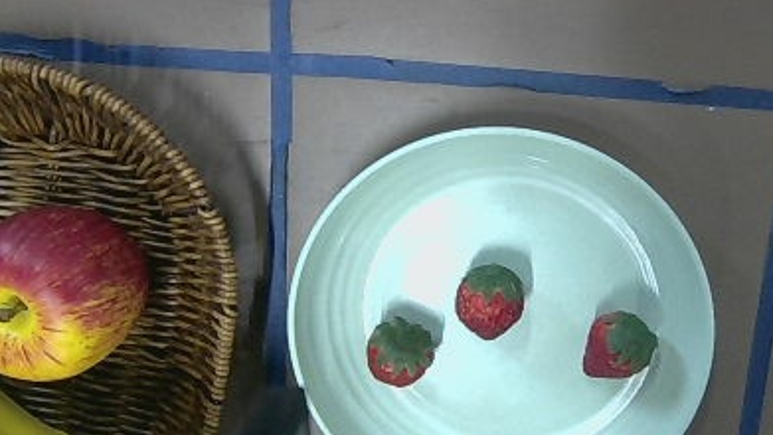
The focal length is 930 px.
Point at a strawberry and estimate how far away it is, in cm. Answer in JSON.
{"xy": [489, 293], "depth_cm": 41.3}
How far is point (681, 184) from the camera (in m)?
0.430
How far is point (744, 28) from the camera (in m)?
0.409
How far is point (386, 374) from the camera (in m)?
0.426
